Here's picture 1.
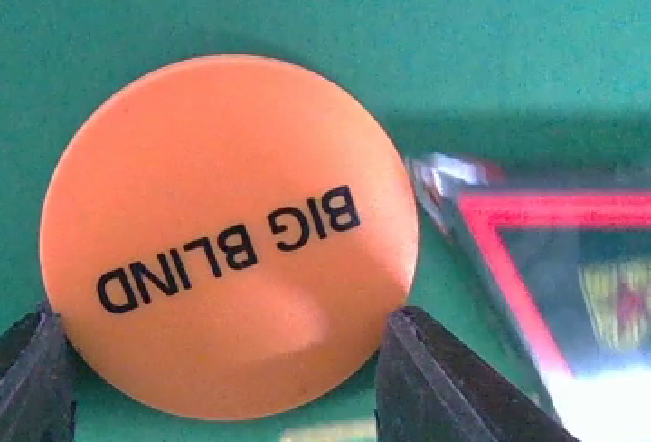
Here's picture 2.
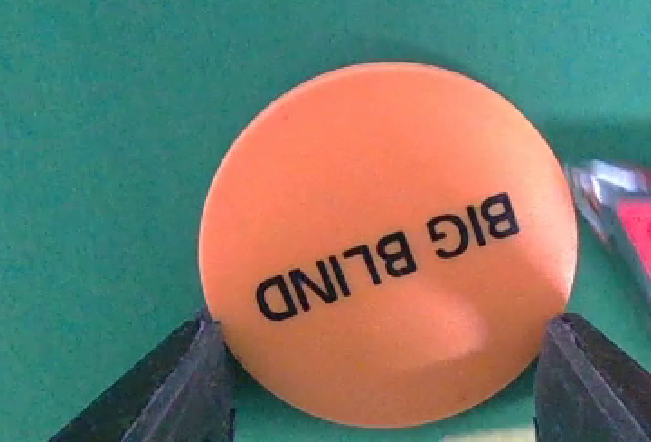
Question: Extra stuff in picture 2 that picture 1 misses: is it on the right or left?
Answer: left

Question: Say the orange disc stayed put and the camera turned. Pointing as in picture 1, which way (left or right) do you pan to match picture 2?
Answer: left

